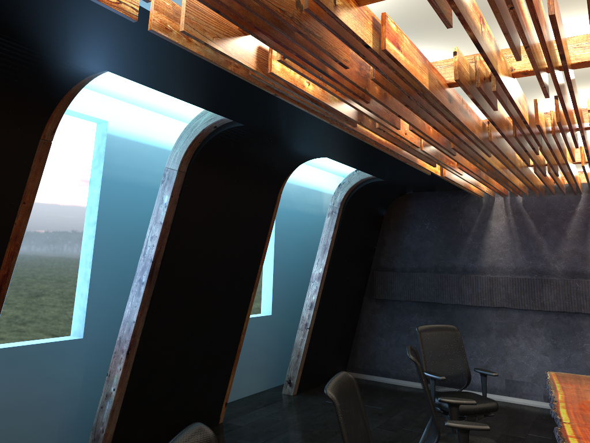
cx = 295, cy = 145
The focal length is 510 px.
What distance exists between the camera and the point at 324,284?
7414mm

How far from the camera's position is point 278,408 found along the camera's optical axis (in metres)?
6.52

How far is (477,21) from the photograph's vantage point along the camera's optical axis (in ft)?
8.03

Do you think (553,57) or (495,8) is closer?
(495,8)

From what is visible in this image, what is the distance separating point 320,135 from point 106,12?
2.62 m

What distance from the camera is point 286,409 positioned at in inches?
256

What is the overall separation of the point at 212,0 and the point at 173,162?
2.81 m

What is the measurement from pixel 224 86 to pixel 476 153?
2634mm

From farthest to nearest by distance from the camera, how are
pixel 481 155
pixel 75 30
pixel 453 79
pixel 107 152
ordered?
pixel 107 152 > pixel 481 155 > pixel 453 79 > pixel 75 30

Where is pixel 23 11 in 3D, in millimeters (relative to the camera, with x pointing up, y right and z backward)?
(673, -1364, -2543)

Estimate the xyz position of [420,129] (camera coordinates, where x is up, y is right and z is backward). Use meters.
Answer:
(0.13, 1.00, -4.03)

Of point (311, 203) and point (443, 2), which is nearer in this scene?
point (443, 2)

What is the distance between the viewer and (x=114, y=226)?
5458 mm

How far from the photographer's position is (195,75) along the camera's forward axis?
3.33 meters

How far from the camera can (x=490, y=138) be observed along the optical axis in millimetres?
4322

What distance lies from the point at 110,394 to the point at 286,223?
164 inches

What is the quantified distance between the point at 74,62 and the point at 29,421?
11.1 ft

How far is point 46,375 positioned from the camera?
184 inches

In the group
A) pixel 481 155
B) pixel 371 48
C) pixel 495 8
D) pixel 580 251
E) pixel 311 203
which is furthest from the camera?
pixel 311 203

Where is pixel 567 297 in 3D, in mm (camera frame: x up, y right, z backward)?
(-2129, 3817, -7070)

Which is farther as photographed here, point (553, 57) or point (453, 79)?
point (453, 79)

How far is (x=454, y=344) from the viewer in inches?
217

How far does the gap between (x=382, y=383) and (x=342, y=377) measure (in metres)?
5.78
